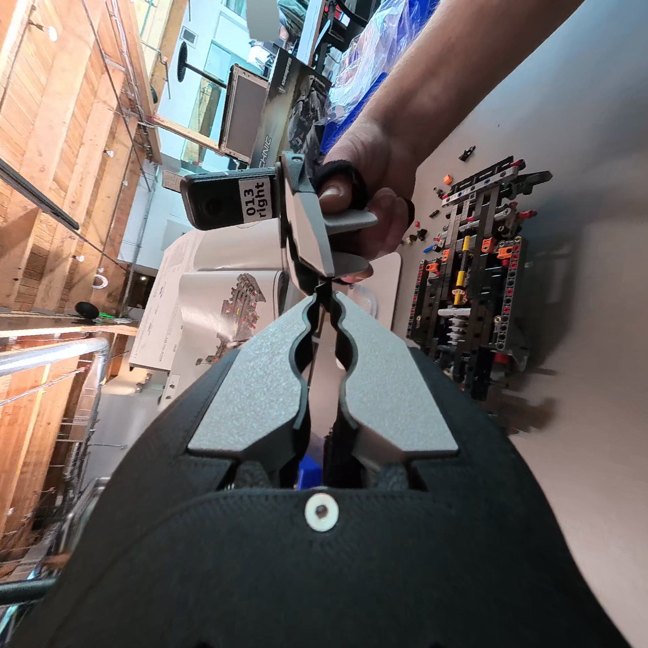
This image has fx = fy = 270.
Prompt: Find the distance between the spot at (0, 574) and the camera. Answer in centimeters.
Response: 474.1 centimeters.

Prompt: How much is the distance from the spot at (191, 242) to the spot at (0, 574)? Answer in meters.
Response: 8.189 meters.

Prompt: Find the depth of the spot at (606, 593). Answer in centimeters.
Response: 18.9 centimeters.

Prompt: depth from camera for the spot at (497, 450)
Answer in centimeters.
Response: 6.4 centimeters.

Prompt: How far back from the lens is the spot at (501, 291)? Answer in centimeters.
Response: 25.4 centimeters.

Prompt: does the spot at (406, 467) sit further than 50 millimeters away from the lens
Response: Yep.

